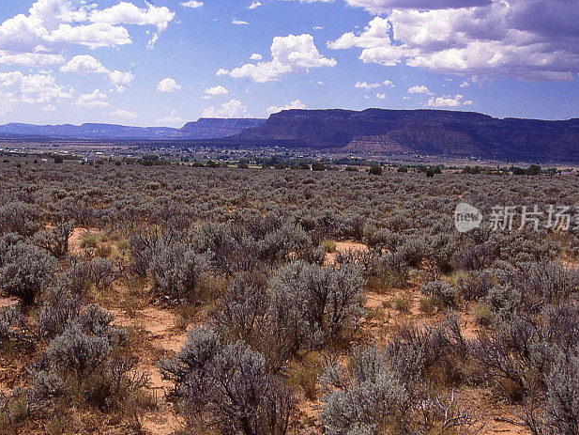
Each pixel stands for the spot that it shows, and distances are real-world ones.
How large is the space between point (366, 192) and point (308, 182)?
26.1ft

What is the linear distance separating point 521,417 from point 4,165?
44.8m

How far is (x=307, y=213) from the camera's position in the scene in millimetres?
14184

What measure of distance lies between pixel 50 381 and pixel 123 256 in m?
6.15

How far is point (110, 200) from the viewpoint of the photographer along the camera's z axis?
1882cm

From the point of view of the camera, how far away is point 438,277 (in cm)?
885

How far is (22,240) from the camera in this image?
957cm

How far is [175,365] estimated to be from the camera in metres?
4.36

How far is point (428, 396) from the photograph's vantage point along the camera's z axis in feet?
12.1

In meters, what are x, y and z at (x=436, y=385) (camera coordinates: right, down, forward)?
(1.67, 1.91, 4.39)

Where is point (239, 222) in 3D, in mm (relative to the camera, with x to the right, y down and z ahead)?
(-1657, 159, 12857)

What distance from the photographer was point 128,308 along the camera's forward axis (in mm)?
6791

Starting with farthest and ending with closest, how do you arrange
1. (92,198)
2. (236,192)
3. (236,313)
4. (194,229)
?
(236,192) → (92,198) → (194,229) → (236,313)

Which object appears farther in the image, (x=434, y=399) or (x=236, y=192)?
(x=236, y=192)

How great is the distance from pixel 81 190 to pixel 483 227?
19.4m

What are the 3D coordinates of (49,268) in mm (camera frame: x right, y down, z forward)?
(-4206, 889, 6736)

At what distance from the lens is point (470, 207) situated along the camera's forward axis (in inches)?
655

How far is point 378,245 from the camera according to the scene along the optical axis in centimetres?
1119

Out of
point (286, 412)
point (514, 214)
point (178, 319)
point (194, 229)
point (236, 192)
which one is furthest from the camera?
point (236, 192)

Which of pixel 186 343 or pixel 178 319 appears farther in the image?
pixel 178 319

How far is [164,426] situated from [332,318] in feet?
9.35

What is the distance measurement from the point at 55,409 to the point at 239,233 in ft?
20.7

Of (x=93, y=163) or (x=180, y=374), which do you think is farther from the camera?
(x=93, y=163)
